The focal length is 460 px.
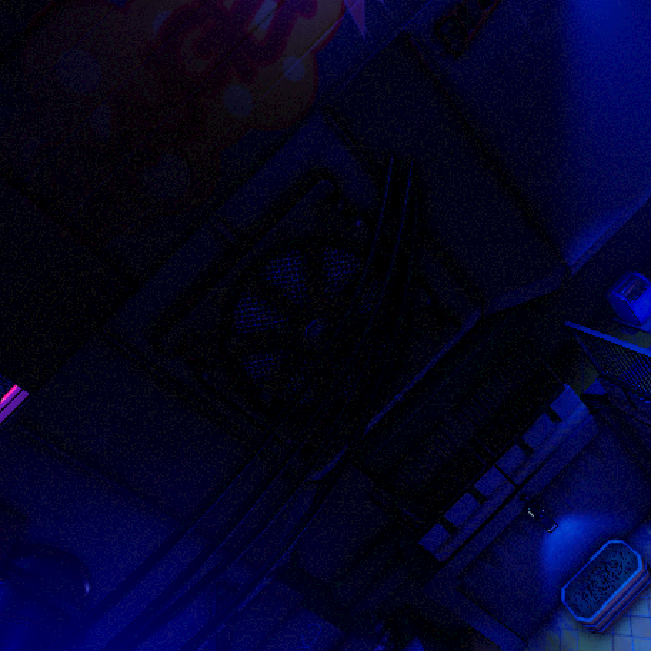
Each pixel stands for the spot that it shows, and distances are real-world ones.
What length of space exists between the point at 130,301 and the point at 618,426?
11.2 metres

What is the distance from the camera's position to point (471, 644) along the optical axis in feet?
43.3

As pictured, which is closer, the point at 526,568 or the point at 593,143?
the point at 593,143

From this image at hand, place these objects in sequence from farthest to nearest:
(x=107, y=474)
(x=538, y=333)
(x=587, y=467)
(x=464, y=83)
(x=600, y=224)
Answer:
(x=538, y=333)
(x=587, y=467)
(x=600, y=224)
(x=107, y=474)
(x=464, y=83)

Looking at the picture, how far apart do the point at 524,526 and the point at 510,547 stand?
0.66 m

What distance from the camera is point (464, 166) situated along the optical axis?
825cm

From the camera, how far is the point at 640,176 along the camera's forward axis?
8661 mm

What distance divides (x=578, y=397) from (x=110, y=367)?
10.1m

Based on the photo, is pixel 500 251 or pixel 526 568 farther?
pixel 526 568

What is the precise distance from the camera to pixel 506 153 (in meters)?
7.98

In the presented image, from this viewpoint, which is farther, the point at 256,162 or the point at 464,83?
the point at 256,162

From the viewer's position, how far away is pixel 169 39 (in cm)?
867

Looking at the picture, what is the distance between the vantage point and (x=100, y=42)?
8.49m

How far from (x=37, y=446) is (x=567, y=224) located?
33.3 ft

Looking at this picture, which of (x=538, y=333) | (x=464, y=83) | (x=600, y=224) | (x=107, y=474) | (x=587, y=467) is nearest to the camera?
(x=464, y=83)

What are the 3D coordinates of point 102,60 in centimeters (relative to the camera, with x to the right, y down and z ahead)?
(-395, -475, 857)

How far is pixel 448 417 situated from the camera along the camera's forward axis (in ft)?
39.8

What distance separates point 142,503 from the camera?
828 cm

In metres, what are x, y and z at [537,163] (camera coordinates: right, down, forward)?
(3.95, -3.00, 8.15)

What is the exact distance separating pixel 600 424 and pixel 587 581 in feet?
14.2

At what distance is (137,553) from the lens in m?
8.58

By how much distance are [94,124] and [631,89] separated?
395 inches

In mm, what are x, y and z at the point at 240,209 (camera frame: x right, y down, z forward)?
(-1546, -2180, 8736)
